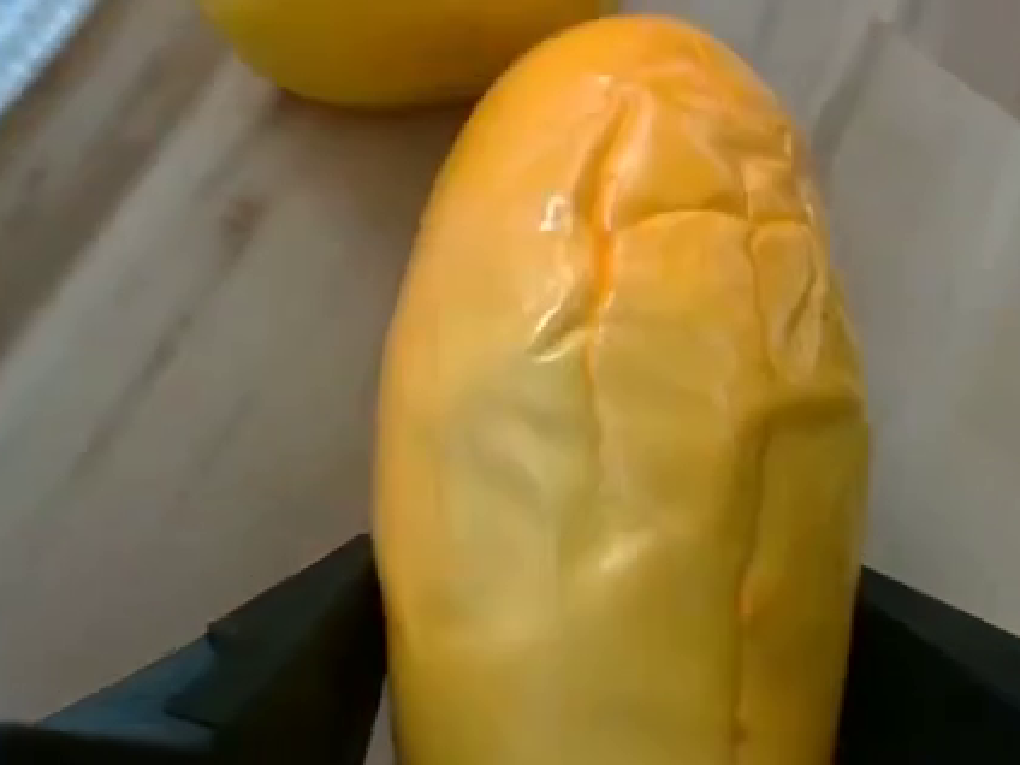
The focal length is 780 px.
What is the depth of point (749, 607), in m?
0.07
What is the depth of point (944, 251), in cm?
14.1
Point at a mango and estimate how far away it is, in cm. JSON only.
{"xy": [621, 458], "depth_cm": 6.8}
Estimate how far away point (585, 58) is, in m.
0.08
